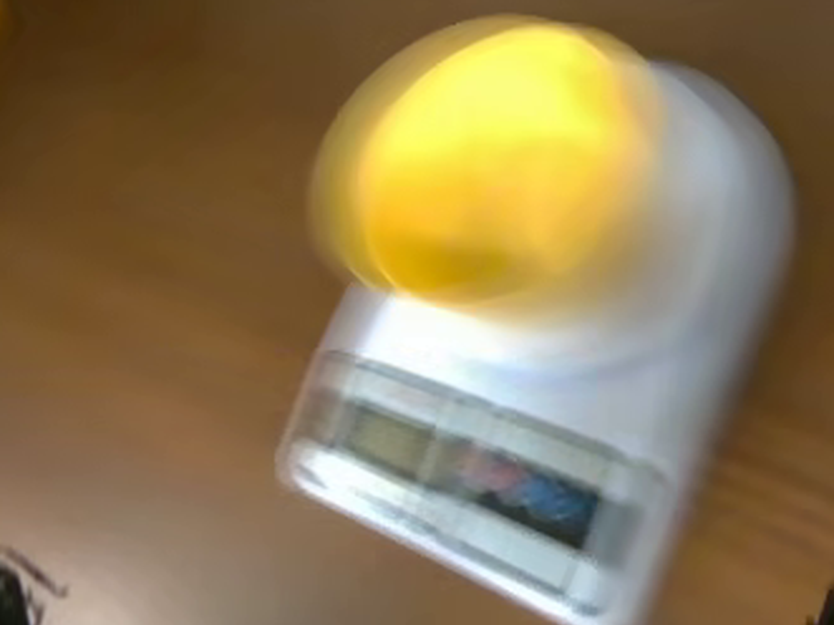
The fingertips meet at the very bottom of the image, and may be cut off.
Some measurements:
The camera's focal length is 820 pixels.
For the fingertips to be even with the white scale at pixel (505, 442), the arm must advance 19.9 centimeters.
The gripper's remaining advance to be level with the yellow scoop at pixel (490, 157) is 28.1 centimeters.
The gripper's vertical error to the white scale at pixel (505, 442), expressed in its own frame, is 10.6 centimeters down.
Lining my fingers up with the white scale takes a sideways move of 2.8 centimeters right.
